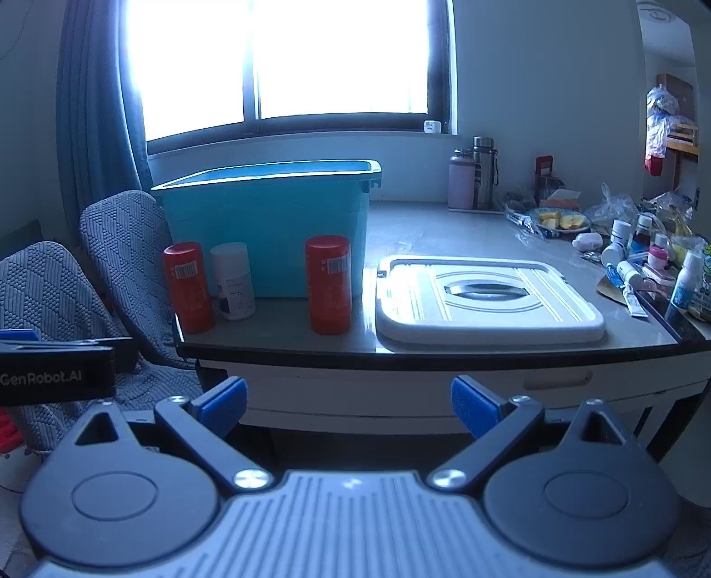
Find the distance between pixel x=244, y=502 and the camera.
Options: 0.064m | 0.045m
0.045m
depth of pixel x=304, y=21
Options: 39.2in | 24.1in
39.2in
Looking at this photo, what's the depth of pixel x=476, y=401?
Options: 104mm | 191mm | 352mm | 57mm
104mm
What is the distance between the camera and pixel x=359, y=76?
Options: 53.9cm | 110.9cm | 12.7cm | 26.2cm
110.9cm
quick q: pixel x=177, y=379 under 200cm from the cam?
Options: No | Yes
Yes
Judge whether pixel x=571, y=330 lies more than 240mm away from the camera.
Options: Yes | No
Yes
